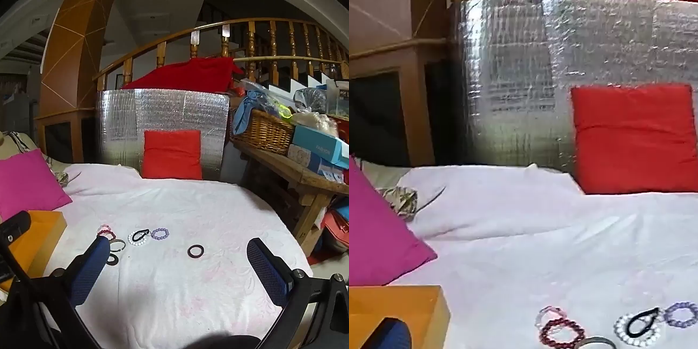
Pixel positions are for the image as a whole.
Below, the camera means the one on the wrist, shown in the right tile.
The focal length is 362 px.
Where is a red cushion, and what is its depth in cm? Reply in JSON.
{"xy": [635, 137], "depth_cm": 105.2}
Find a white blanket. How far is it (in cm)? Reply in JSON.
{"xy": [620, 237], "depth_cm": 75.1}
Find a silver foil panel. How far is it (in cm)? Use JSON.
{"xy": [598, 49], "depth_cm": 105.7}
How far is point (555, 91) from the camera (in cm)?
113.4
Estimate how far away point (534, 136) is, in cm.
121.1
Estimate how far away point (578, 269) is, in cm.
65.1
